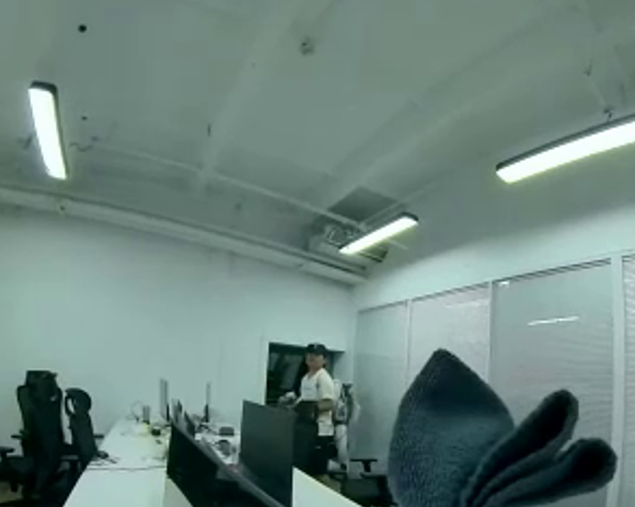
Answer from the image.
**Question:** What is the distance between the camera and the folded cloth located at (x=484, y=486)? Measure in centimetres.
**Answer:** 7.1 centimetres

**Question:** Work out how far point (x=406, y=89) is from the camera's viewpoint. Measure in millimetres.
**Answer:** 2702 millimetres

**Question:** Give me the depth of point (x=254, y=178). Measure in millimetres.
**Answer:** 4159 millimetres

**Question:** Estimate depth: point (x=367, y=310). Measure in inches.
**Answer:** 181.7 inches

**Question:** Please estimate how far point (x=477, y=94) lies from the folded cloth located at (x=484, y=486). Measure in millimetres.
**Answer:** 2847 millimetres

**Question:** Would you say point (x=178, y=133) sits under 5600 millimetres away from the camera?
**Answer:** yes

